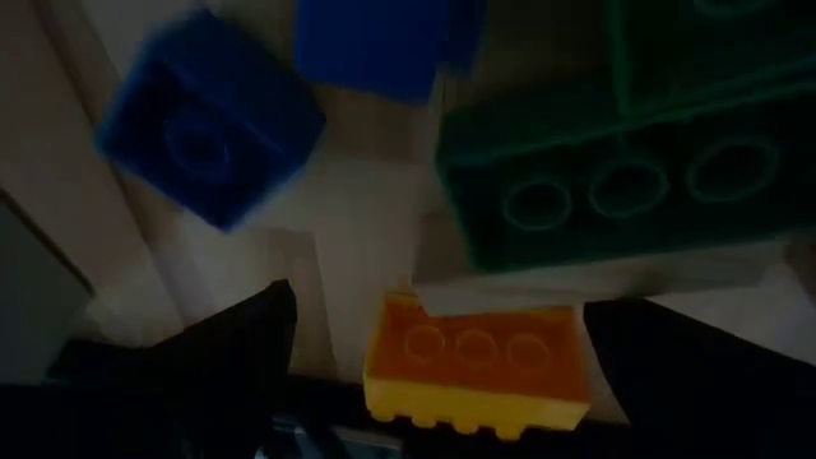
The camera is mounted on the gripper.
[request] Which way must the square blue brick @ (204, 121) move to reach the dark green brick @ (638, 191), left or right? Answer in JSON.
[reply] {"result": "right"}
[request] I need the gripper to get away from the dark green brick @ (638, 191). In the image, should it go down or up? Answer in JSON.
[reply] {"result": "down"}
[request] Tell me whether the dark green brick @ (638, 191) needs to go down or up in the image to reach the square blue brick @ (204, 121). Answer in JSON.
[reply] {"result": "up"}
